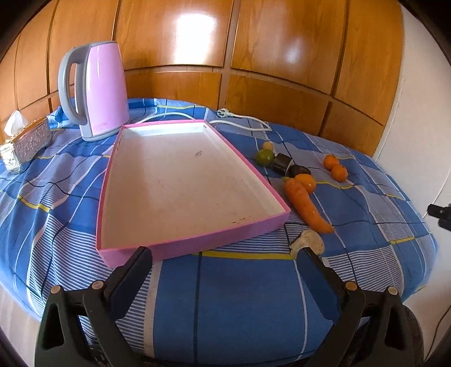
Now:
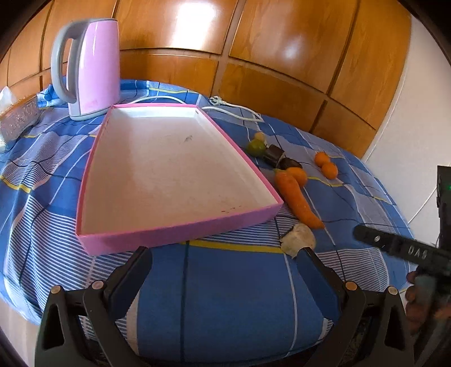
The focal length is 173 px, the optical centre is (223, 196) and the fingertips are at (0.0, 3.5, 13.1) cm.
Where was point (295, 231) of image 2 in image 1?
[303, 237]
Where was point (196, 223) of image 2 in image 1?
[208, 235]
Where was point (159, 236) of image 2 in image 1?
[174, 249]
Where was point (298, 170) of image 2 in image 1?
[306, 177]
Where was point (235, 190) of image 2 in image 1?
[245, 201]
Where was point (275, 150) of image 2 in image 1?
[283, 158]
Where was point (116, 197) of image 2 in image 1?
[132, 214]
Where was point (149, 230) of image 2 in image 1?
[164, 243]
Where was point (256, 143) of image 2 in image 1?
[265, 153]
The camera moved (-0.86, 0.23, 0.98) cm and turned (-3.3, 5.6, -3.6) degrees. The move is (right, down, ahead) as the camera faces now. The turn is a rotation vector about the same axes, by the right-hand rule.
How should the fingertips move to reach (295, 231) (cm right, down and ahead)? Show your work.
Same point in image 1: (303, 237)
Lens distortion: too large to triangulate
Depth by eye ≈ 15.3 cm
Right of the camera ≈ 6.9 cm
Down from the camera ≈ 3.4 cm
From the fingertips = (right, down, depth) − fingertips = (6.9, 3.4, 15.3) − (0.0, 3.5, 13.1) = (6.9, -0.1, 2.2) cm
If I closed now, would that point be between the fingertips? no
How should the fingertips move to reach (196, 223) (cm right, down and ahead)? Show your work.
Same point in image 1: (208, 235)
Lens distortion: small
Without the rotation = (208, 235) rotated by (3.3, -5.6, 3.6) degrees = (189, 224)
Shift in x = 189 − 196 = -7 px, too small to triangulate
Depth by eye ≈ 12.9 cm
Right of the camera = (x − centre x) × depth / focal length = (196 − 223) × 12.9 / 173 = -2.0 cm
Down from the camera = (y − centre y) × depth / focal length = (223 − 196) × 12.9 / 173 = 2.0 cm
From the fingertips = (right, down, depth) − fingertips = (-2.0, 2.0, 12.9) − (0.0, 3.5, 13.1) = (-2.0, -1.5, -0.2) cm
If I closed now, would that point be between the fingertips? maybe
